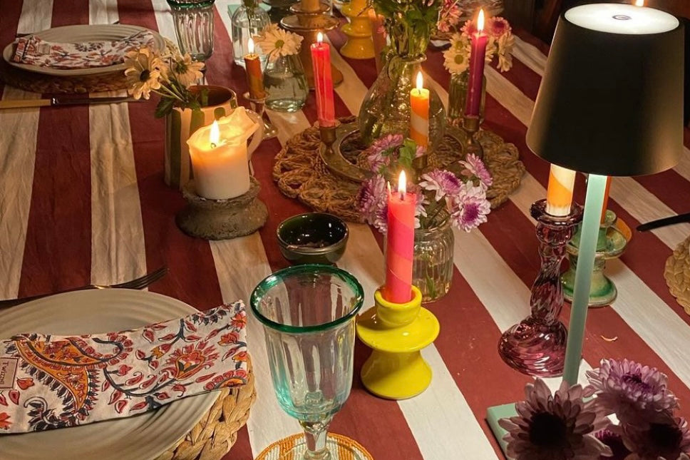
Q: how far is the pink glass candlestick near column 544, row 302 from the green glass tumbler near column 310, row 373 in real life
a) 0.981 m
b) 0.517 m
c) 0.273 m
A: c
Q: Which is nearest the camera out of the green glass tumbler near column 310, row 373 and the pink glass candlestick near column 544, row 302?
a) the green glass tumbler
b) the pink glass candlestick
A: a
Q: How long is the pink glass candlestick near column 544, row 302, as best you can tell?
a) 0.262 m
b) 0.159 m
c) 0.096 m
A: b
